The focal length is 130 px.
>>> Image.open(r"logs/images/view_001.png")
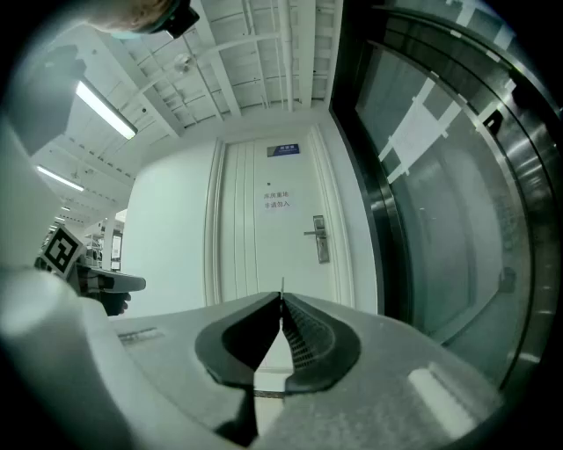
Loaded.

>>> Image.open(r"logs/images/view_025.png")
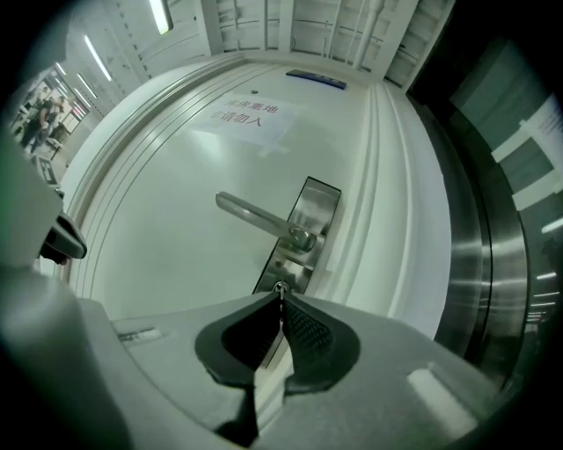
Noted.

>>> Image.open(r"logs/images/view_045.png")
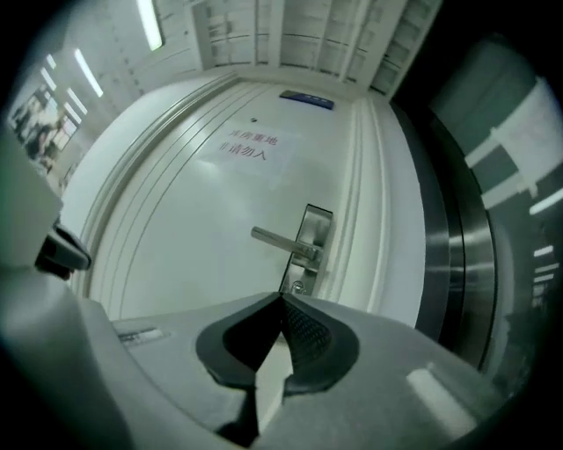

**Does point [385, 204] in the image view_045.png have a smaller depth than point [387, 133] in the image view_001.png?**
yes

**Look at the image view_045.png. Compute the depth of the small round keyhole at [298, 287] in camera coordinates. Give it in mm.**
265 mm

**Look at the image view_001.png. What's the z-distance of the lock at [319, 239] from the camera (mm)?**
896 mm

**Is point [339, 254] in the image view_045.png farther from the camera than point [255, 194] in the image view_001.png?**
no

